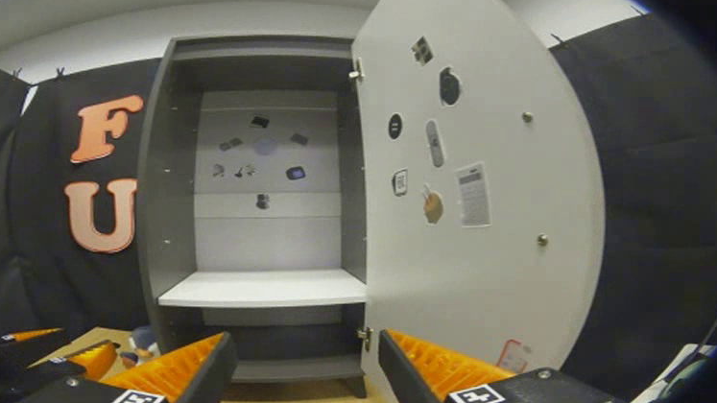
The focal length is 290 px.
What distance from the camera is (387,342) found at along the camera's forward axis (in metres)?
0.12

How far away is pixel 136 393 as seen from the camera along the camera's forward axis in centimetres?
4.2

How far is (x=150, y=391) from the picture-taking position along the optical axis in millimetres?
53

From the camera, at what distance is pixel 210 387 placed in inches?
2.97

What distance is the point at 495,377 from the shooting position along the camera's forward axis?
7.6 centimetres

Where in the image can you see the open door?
(473, 183)

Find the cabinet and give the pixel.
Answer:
(262, 202)

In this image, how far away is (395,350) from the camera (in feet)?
0.36

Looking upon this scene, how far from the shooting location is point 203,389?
0.222 feet

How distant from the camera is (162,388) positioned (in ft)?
0.19
